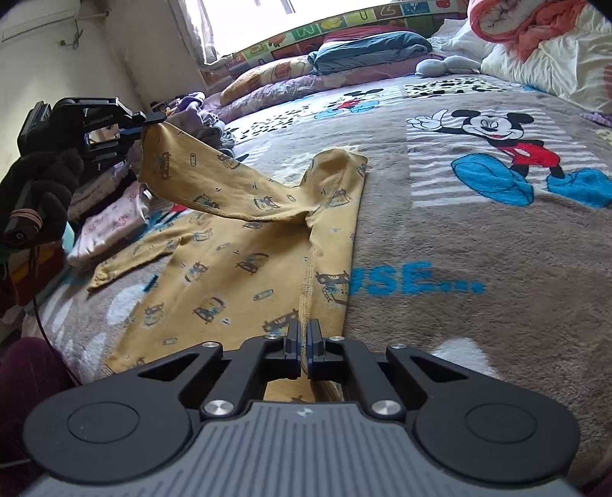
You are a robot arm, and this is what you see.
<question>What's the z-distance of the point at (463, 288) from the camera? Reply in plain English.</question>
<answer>174 millimetres or so.</answer>
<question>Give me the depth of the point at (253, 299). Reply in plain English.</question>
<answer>Roughly 240 millimetres from the viewpoint.</answer>
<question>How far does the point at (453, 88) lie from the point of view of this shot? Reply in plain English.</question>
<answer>It's 600 millimetres away.</answer>
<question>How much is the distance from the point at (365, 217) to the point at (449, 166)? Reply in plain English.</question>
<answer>I get 133 millimetres.</answer>
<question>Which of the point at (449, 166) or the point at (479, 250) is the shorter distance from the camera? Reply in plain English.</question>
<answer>The closer one is the point at (479, 250).</answer>
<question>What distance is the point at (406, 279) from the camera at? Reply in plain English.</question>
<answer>Depth: 201 millimetres.</answer>
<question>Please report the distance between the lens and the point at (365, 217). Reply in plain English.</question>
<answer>Close to 280 millimetres.</answer>
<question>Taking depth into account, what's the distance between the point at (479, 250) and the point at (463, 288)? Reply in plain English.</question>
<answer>That's roughly 41 millimetres.</answer>
